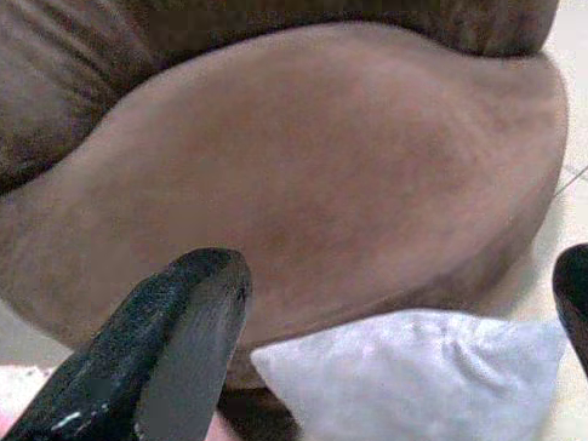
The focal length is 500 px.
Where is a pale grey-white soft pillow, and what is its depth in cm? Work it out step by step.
Location: (428, 402)
Edges: (292, 412), (546, 412)
Size in the image = 546 - 292 = 254 px
Physical size ≈ 23.5 cm
Distance = focal length * physical size / size in the image = 500 * 23.5 / 254 = 46.3 cm
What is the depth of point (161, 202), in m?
0.567
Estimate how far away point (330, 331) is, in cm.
48.3
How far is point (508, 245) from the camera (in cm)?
59.5
